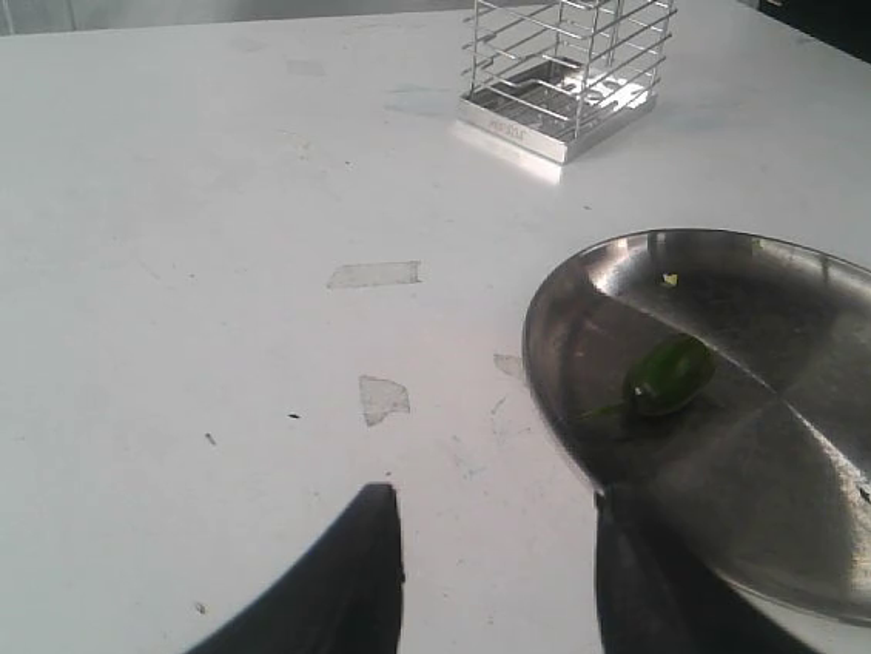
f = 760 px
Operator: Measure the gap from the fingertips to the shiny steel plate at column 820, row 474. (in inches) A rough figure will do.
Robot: 10in.
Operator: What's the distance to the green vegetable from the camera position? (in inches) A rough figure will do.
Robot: Somewhere near 13in.
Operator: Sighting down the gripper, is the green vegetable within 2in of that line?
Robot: no
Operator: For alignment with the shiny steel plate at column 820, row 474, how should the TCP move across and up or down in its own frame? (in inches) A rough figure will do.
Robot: The gripper should go 6in to the right and 4in down.
